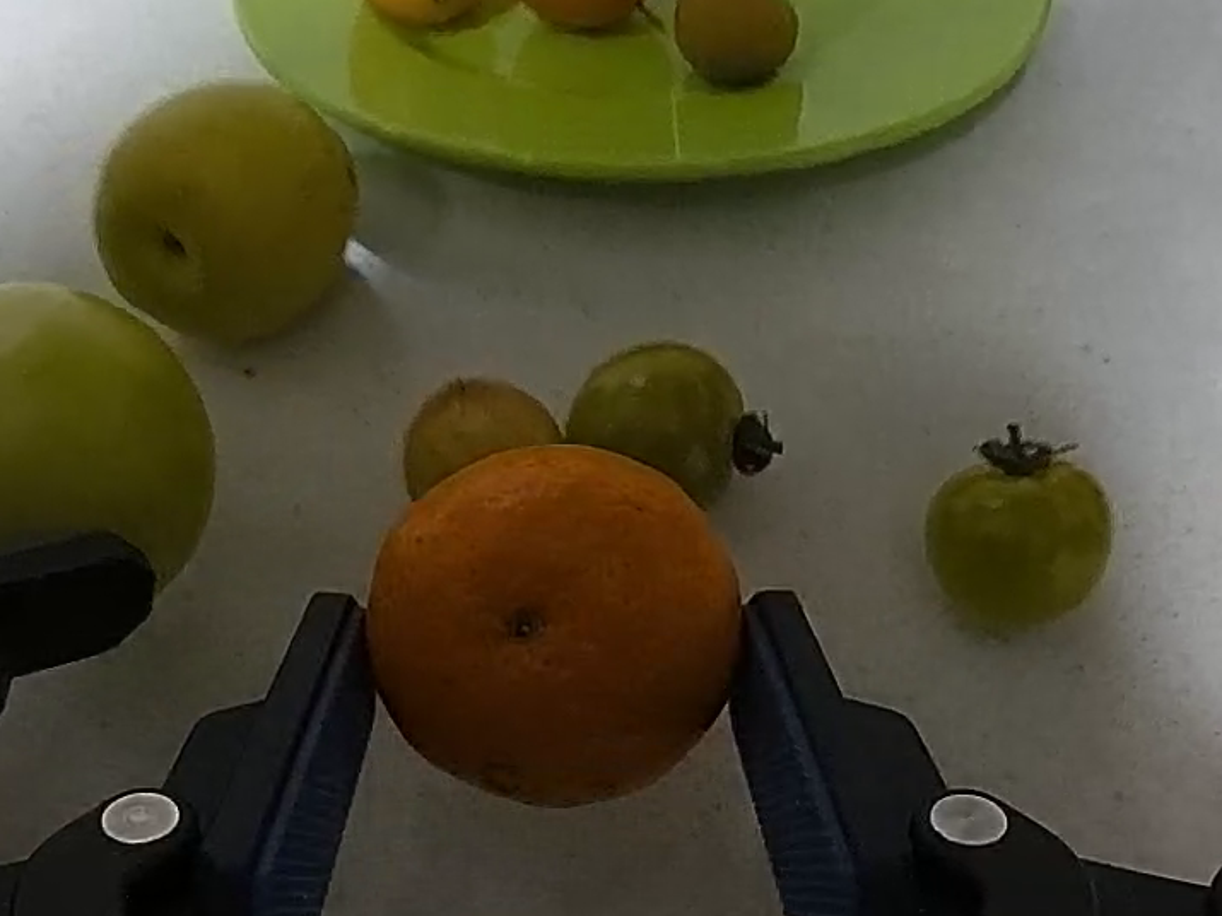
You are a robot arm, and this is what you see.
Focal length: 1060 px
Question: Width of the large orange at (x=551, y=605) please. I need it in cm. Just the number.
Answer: 4.0

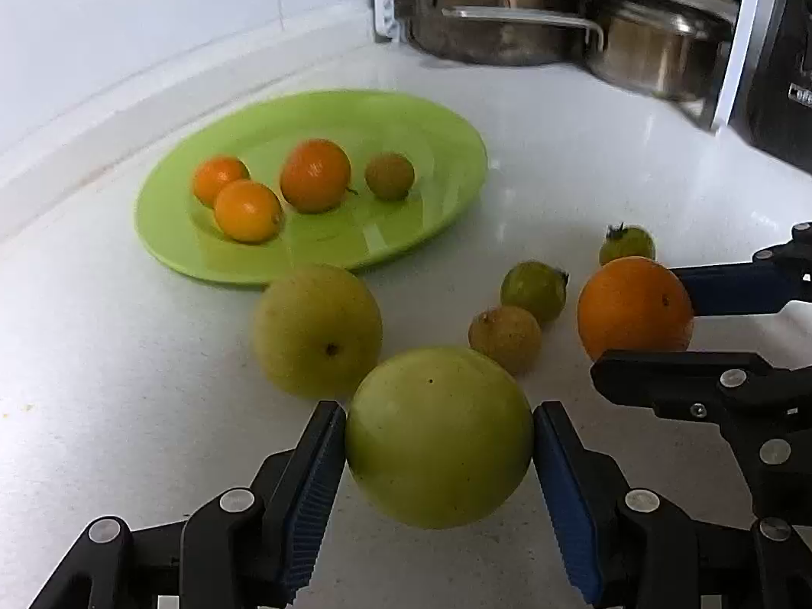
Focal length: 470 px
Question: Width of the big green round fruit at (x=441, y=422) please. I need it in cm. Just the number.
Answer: 4.5

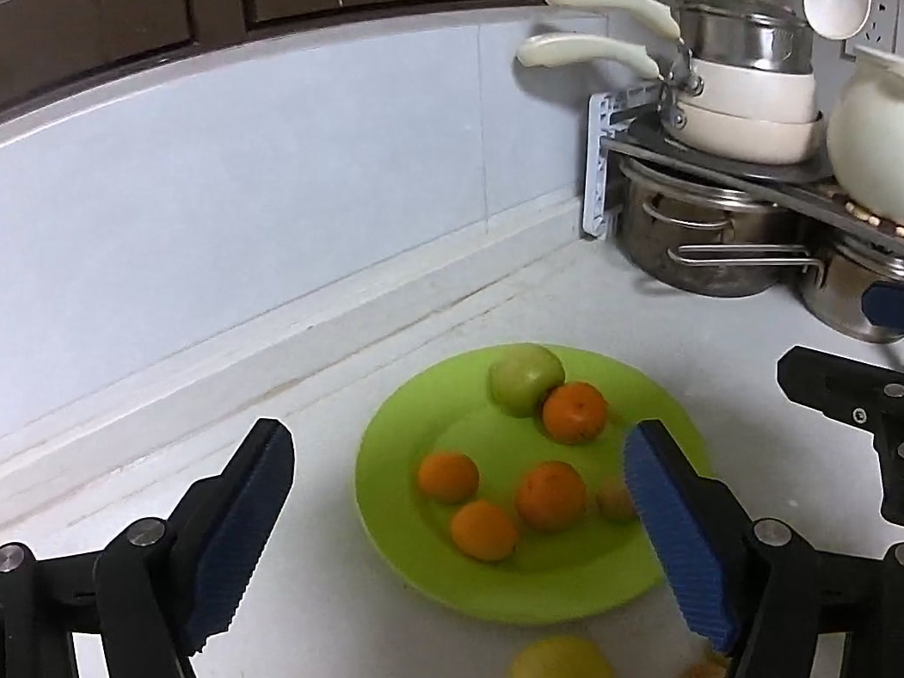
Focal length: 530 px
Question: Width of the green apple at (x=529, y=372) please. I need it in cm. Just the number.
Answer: 5.1

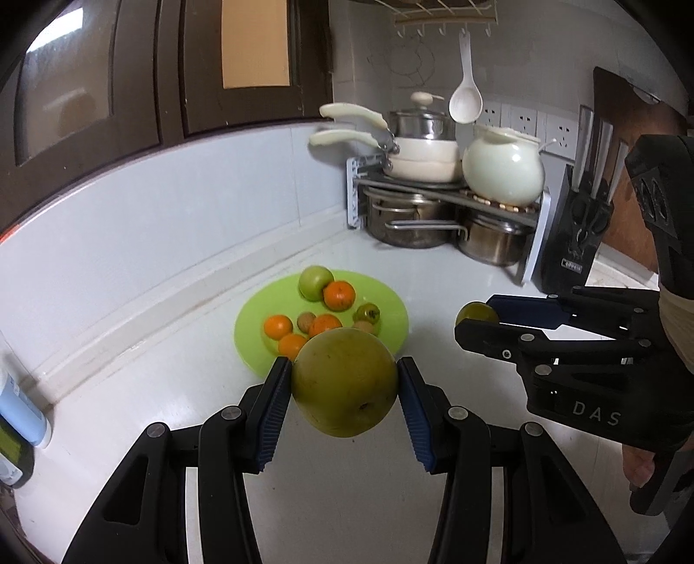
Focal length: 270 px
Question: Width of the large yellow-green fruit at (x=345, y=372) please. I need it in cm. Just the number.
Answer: 4.4

